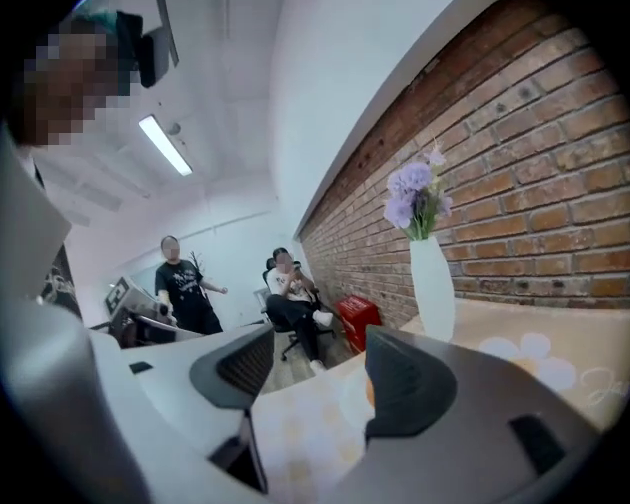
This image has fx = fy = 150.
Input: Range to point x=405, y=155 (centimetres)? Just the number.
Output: 47.6
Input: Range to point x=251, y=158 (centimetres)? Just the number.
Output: 259.9
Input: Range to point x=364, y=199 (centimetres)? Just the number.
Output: 81.5
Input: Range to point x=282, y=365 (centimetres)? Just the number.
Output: 138.3
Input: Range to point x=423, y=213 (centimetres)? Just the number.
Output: 20.9
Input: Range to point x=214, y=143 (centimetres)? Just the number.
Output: 189.6
